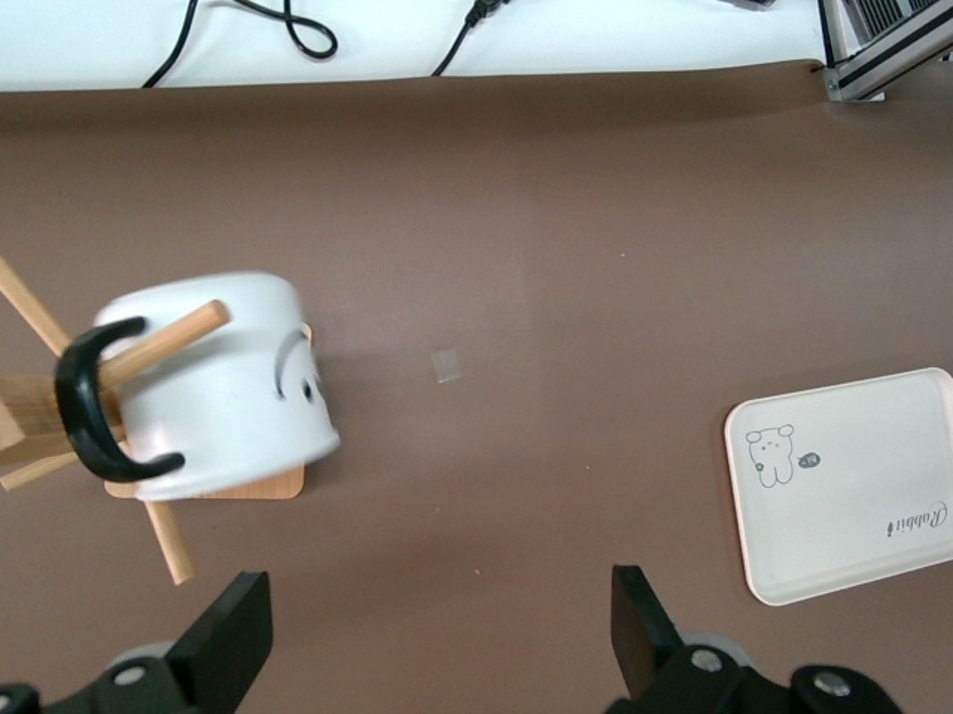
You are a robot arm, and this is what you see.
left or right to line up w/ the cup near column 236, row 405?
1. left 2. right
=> 1.
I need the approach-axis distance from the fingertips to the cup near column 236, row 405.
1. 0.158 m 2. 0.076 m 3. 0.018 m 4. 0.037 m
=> 2.
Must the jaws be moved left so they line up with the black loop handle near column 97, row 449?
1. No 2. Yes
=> 2.
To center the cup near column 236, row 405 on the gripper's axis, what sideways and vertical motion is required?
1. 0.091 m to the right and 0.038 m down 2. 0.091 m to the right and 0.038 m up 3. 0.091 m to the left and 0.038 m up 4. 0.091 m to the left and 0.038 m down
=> 3.
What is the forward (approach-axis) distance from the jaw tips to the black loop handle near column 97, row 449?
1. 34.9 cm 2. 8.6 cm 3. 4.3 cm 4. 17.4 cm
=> 3.
